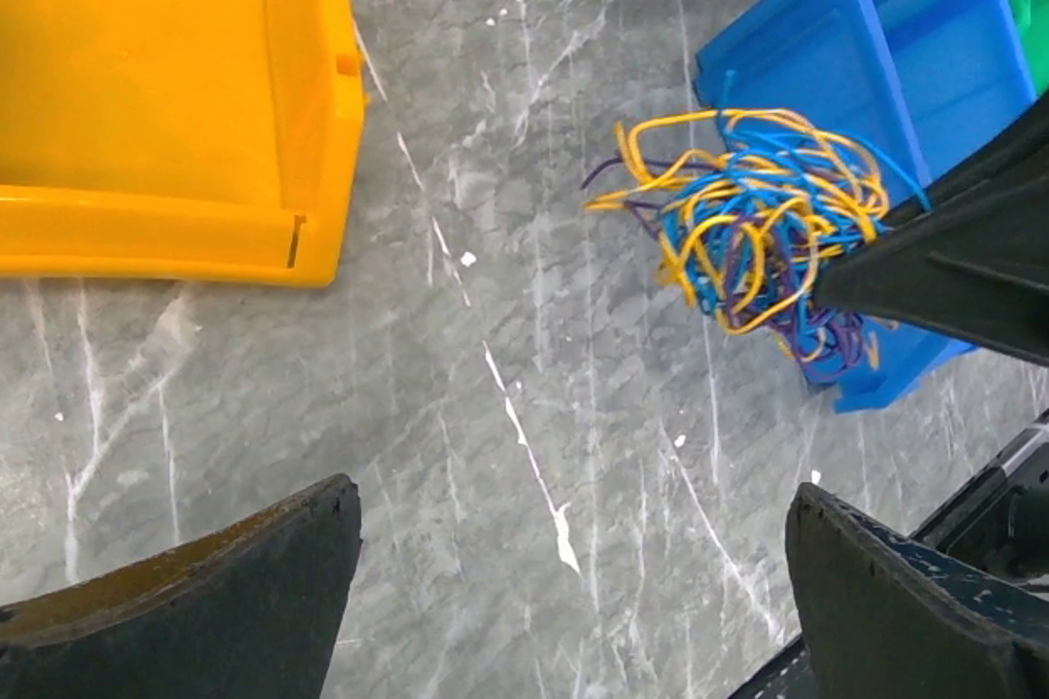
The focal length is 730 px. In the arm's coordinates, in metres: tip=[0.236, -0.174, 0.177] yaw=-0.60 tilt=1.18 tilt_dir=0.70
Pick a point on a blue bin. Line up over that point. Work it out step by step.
Blue bin: pixel (868, 54)
Where the gripper would land: (350, 523)
Offset right in the image ≈ 0.185 m
Offset up in the image ≈ 0.219 m
Image right, in the arm's axes = (cos(yaw), sin(yaw)) = (cos(-0.60), sin(-0.60)) = (0.825, -0.565)
Image up, in the arm's axes = (-sin(yaw), cos(yaw)) = (0.565, 0.825)
Move = offset right × image right + offset up × image up = 0.185 × (0.825, -0.565) + 0.219 × (0.565, 0.825) = (0.276, 0.076) m
Goal = tip + move = (0.236, -0.174) + (0.276, 0.076) = (0.512, -0.098) m
Distance to move = √(0.276² + 0.076²) = 0.286 m
Lined up before the move (within 0.02 m)? 0.286 ≥ 0.02, so no
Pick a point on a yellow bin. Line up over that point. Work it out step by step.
Yellow bin: pixel (125, 133)
Where the gripper would land: (350, 523)
Offset right in the image ≈ -0.093 m
Offset up in the image ≈ 0.133 m
Image right, in the arm's axes = (cos(yaw), sin(yaw)) = (cos(-0.60), sin(-0.60)) = (0.825, -0.565)
Image up, in the arm's axes = (-sin(yaw), cos(yaw)) = (0.565, 0.825)
Move = offset right × image right + offset up × image up = -0.093 × (0.825, -0.565) + 0.133 × (0.565, 0.825) = (-0.002, 0.162) m
Goal = tip + move = (0.236, -0.174) + (-0.002, 0.162) = (0.234, -0.012) m
Distance to move = √((-0.002)² + 0.162²) = 0.162 m
Lined up before the move (within 0.02 m)? 0.162 ≥ 0.02, so no
